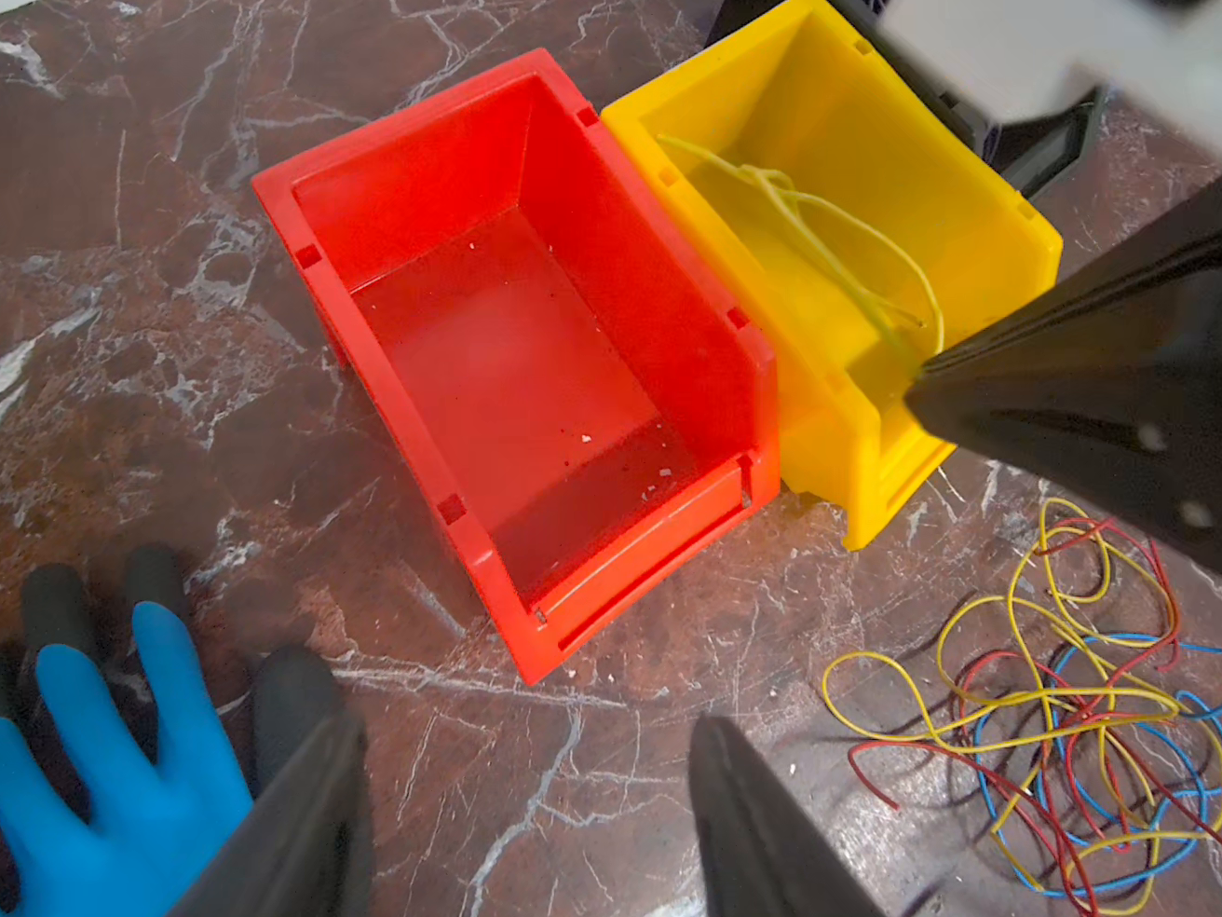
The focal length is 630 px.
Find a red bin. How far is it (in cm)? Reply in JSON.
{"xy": [562, 362], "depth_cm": 28.2}
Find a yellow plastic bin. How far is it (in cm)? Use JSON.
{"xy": [785, 98], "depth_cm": 29.3}
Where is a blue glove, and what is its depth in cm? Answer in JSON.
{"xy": [109, 870], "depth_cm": 18.9}
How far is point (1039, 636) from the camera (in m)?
0.271
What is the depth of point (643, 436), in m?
0.275
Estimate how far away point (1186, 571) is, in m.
0.289
